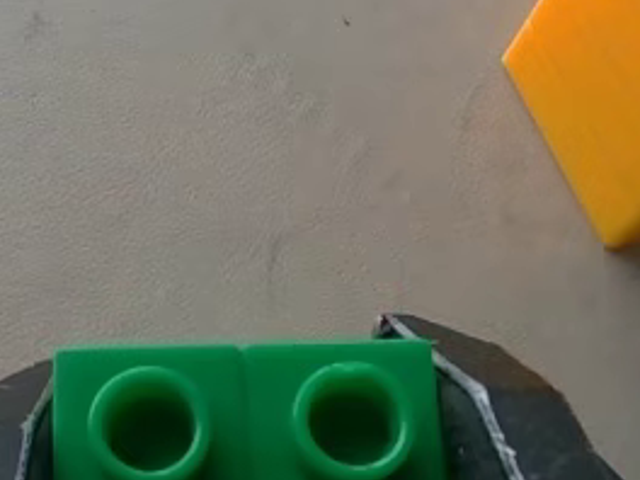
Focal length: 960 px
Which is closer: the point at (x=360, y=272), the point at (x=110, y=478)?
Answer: point at (x=110, y=478)
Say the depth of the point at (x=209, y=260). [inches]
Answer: 4.7
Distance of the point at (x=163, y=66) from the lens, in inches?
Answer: 5.3
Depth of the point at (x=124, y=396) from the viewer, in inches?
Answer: 3.1
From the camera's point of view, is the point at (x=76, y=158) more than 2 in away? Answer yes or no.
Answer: yes
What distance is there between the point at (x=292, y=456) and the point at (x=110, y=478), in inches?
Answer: 0.6
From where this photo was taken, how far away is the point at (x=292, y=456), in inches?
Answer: 3.1
